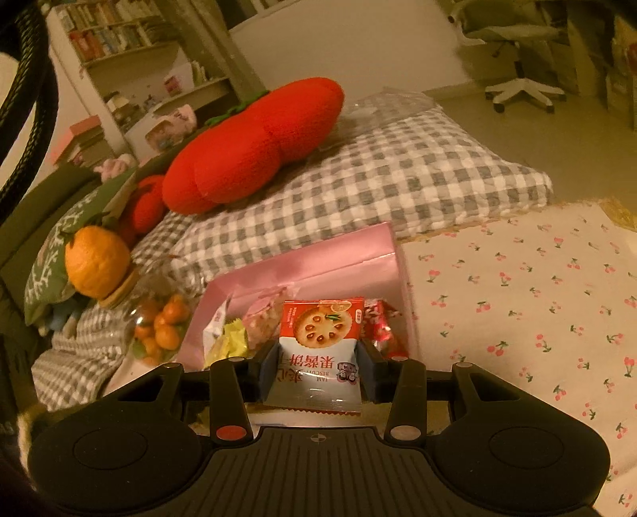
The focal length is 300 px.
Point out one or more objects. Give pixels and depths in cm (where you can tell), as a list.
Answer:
- pink box (318, 263): 35.5 cm
- yellow packet (228, 338)

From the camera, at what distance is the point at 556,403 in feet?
0.49

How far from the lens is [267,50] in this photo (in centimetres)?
163.6

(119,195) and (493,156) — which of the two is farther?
(119,195)

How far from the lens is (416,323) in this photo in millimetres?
260

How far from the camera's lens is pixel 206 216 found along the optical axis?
477 mm

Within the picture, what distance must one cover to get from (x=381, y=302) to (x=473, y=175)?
21.2 centimetres

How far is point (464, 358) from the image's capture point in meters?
0.21

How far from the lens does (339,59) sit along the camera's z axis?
1639 millimetres

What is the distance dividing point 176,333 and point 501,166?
47.9 centimetres

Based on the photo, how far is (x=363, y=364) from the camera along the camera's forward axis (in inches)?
4.51

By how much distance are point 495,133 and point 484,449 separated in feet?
5.08

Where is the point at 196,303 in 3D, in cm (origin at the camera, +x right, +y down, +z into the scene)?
(-18.8, 4.4, 42.6)

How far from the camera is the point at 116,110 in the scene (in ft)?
3.53

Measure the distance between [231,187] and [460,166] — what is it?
304 mm

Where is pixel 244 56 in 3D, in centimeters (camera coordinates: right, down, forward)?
(-54.0, -157.8, 167.3)

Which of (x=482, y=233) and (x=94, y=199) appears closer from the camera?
(x=482, y=233)
